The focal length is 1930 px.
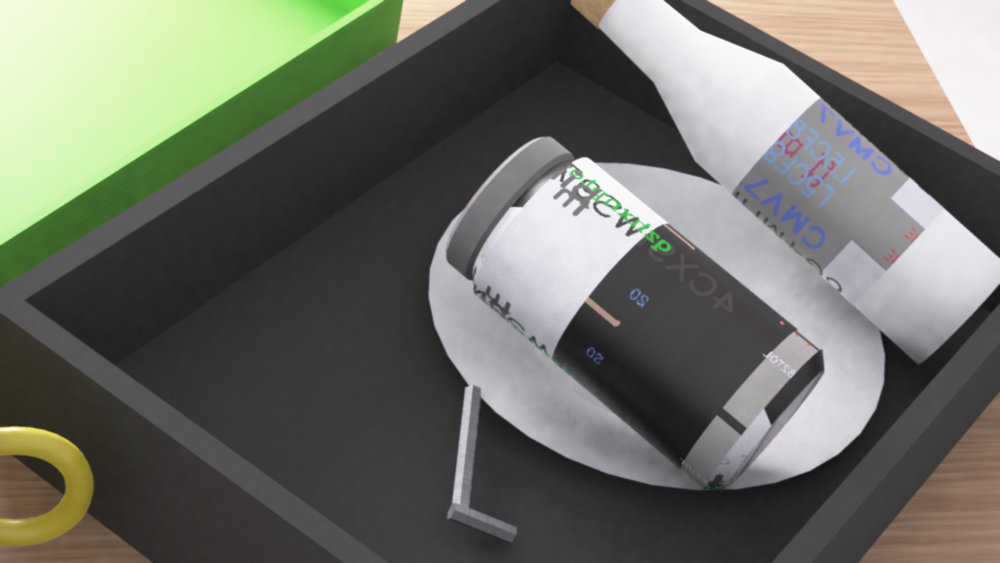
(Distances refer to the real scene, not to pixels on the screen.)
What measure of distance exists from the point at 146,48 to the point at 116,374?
1.007 feet

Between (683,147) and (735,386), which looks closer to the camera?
(735,386)

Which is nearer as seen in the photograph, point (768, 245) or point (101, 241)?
point (101, 241)

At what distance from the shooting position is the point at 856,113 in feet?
3.04

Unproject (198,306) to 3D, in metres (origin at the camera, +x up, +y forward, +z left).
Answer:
(-0.011, 0.844, 0.132)

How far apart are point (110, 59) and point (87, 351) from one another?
0.934 ft

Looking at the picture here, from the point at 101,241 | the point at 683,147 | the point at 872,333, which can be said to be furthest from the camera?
the point at 683,147

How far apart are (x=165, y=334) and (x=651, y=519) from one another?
0.728ft

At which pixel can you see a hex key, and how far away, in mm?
(466, 475), 776 mm

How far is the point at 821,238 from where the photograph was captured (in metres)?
0.86

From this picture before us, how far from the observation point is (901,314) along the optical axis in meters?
0.86

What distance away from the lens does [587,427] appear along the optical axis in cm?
81.7

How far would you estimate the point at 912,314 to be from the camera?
33.77 inches

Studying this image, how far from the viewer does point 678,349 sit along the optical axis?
75.5 centimetres

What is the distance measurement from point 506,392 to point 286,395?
9.3 cm

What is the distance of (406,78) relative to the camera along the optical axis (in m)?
0.89

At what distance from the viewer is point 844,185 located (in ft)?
2.82

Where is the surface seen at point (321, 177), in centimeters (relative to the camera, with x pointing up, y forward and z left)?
(4.7, 87.6, 8.1)
